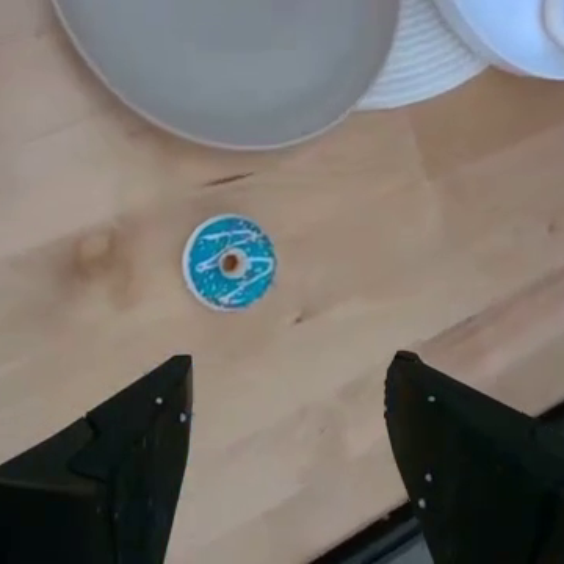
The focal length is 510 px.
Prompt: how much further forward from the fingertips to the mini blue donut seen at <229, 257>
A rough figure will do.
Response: 15cm

